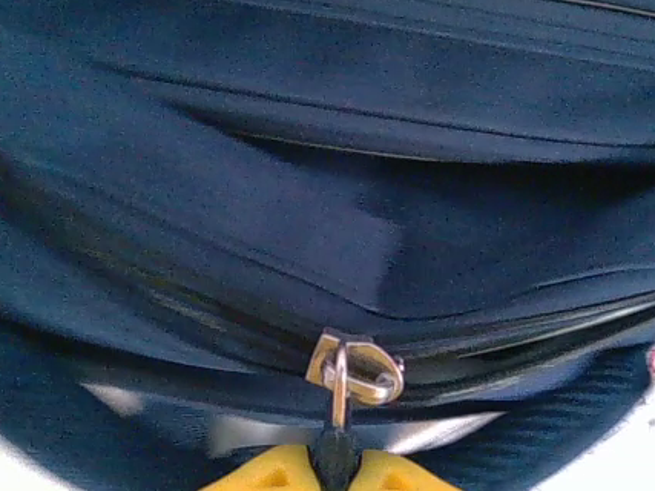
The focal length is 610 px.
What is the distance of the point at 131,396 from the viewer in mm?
165

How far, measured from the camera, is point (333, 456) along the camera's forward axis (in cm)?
8.2

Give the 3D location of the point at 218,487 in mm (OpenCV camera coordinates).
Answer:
(-14, 31, 77)

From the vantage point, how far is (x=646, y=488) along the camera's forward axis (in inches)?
9.18

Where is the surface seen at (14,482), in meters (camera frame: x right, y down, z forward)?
(-0.085, 0.065, 0.161)

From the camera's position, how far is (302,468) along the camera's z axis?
8.3 cm

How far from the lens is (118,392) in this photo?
6.45 inches

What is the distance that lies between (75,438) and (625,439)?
20.0 cm

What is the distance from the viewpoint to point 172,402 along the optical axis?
0.167 meters

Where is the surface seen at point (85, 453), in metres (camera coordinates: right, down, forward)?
(-0.062, 0.053, 0.153)

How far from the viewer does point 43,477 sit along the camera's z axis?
16.3 cm

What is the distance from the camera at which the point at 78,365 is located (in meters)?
0.159

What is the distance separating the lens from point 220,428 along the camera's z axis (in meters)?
0.173
